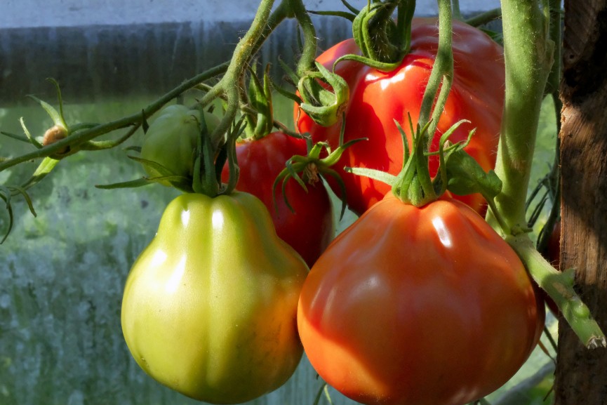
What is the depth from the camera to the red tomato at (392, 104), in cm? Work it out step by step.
Edge pixels: (293, 112), (503, 112)
Real span parallel to the image plane: about 7.5 cm
Span in pixels = 503 - 293 = 210 px
Focal length: about 2000 px
Depth = focal length * real span / span in pixels = 2000 * 7.5 / 210 = 71.4 cm
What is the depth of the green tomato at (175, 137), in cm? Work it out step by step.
Edge pixels: (191, 108), (154, 178)
Real span parallel to the image plane: about 2.7 cm
Span in pixels = sqrt((191 - 154)^2 + (178 - 108)^2) = 79 px
Depth = focal length * real span / span in pixels = 2000 * 2.7 / 79 = 68.4 cm
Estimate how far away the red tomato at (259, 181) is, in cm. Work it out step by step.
Edge pixels: (237, 141), (329, 243)
Real span parallel to the image plane: about 5.1 cm
Span in pixels = sqrt((329 - 237)^2 + (243 - 141)^2) = 137 px
Depth = focal length * real span / span in pixels = 2000 * 5.1 / 137 = 74.5 cm
